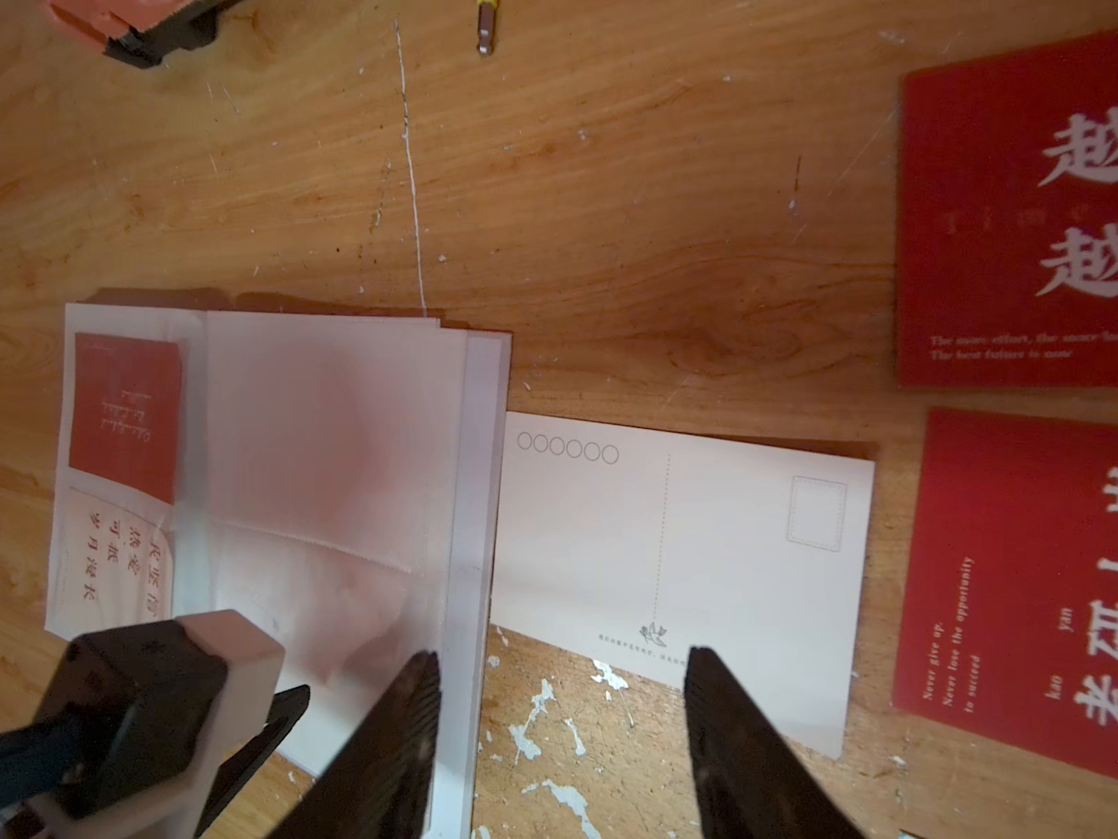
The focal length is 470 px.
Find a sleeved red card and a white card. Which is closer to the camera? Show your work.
Sleeved red card: pixel (129, 371), depth ≈ 31.5 cm
White card: pixel (670, 543), depth ≈ 18.3 cm
Compare the depths: 18.3 < 31.5
Closer to the camera: white card
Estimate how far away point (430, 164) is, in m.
0.23
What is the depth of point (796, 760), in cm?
6.7
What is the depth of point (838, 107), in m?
0.16
